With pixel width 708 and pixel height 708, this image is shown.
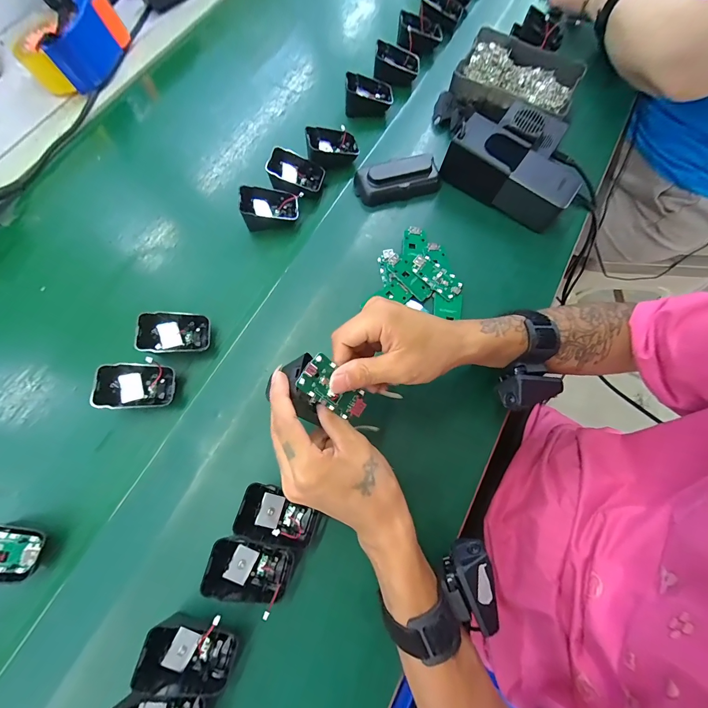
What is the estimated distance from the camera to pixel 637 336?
0.316 metres

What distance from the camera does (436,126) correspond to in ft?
1.578

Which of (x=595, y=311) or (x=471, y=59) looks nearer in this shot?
(x=595, y=311)

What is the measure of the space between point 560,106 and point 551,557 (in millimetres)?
568

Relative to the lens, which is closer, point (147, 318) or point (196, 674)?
point (196, 674)

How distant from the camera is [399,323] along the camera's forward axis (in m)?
0.255

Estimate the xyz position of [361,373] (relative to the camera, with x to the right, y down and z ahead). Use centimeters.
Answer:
(0.6, 1.5, 25.6)

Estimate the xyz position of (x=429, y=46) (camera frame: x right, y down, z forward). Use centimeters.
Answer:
(12.0, -48.9, 52.6)

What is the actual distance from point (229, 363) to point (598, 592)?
431mm

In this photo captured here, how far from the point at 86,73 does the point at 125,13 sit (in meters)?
0.242

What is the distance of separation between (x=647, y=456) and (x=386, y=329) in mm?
335

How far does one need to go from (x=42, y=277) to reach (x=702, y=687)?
27.71 inches

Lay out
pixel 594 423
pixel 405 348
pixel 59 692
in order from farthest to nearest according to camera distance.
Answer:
pixel 594 423, pixel 59 692, pixel 405 348

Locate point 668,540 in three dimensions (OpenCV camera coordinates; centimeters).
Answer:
(25.9, 15.4, 27.2)

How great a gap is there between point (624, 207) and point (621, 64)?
0.215m

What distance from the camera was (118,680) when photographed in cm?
31.9

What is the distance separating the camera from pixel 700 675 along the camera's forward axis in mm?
191

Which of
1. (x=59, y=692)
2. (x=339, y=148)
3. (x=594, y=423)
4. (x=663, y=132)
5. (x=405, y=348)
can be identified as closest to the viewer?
(x=405, y=348)

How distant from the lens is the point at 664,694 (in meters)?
0.214

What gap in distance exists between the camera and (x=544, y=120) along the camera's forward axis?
0.410 metres

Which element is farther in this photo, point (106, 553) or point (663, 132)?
point (663, 132)

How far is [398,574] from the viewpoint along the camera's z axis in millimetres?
242

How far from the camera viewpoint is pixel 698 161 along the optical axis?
0.514 meters
